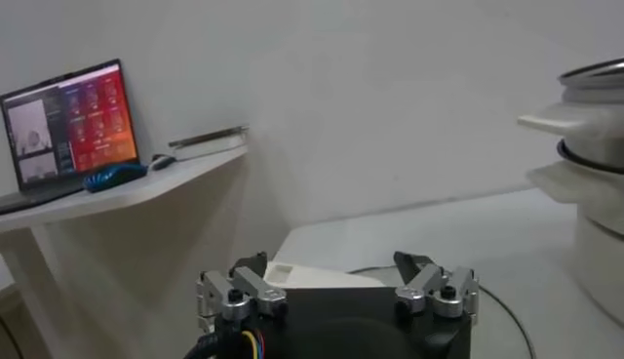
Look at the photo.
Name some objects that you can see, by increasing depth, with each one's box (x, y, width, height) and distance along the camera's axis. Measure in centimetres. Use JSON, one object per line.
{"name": "blue computer mouse", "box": [83, 164, 64, 28], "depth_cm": 49.4}
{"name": "laptop", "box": [0, 60, 139, 154], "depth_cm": 77.1}

